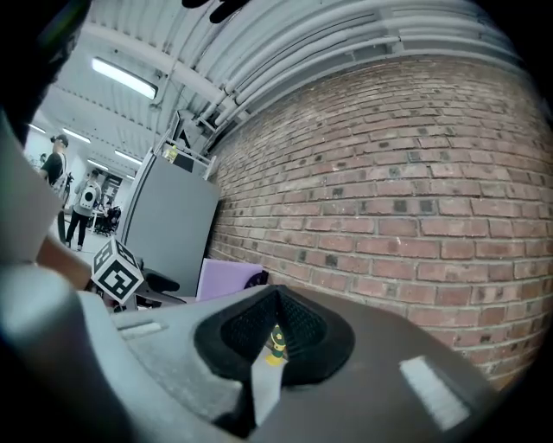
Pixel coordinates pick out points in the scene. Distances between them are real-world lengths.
How far is the point at column 239, row 220 to the point at column 254, row 138? 29.9 inches
How far is the point at column 170, row 244 to the point at column 273, row 254? 25.2 inches
How far is the point at column 305, row 286 to the point at column 264, row 217? 14.2 inches
depth of the point at column 273, row 254 21.0 inches
camera to the point at column 178, row 208 distance pls 27.0 inches
